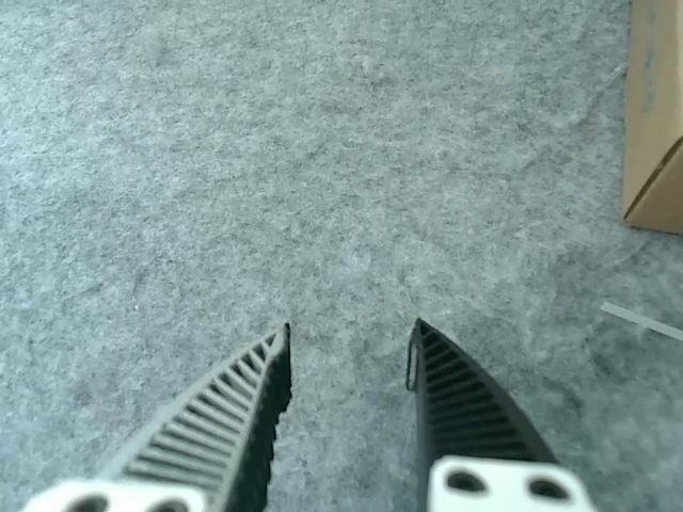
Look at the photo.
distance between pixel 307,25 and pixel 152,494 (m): 0.27
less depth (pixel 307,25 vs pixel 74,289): pixel 74,289
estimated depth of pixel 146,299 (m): 0.21
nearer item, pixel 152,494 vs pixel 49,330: pixel 152,494
